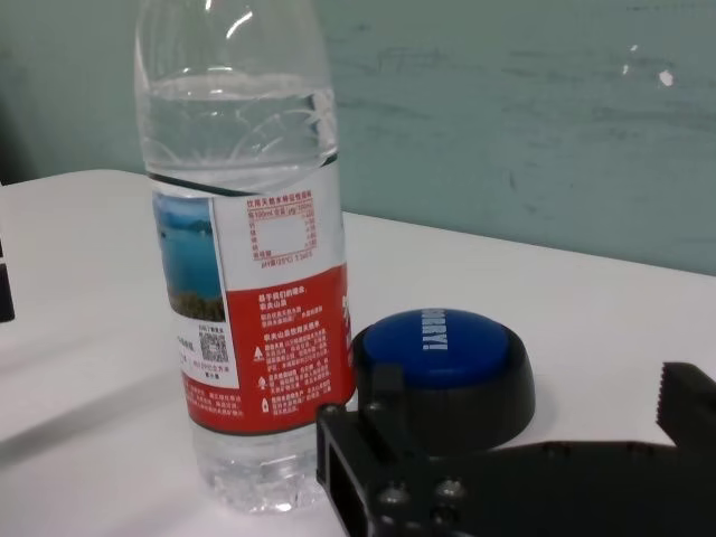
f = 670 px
Camera-to-bottle at pixel x=253, y=257 range, in metres? Just the number. 0.213
Determine the additional camera distance of the spot at x=508, y=402 over the spot at x=318, y=179. [metres] Just the number. 0.063
distance camera the button at pixel x=441, y=351
[metres] Just the number. 0.286
The spot at x=299, y=279 — depth, in metres? Just the number. 0.221
The spot at x=592, y=227 — depth, in metres? Just the number. 0.490
Are the camera and the spot at x=375, y=173 separated by more than 0.34 meters? Yes.
